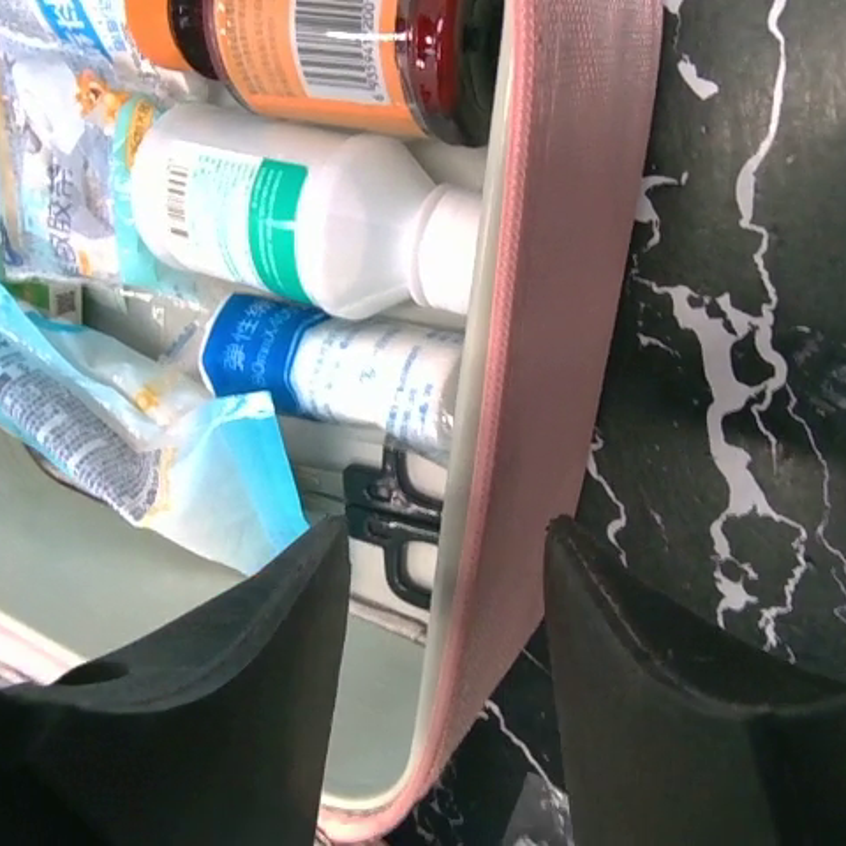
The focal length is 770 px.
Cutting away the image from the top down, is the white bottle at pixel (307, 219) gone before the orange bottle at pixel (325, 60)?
No

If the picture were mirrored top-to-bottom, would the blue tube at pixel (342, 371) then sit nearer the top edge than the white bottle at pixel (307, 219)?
Yes

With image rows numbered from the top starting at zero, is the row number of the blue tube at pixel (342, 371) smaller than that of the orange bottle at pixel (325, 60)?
No

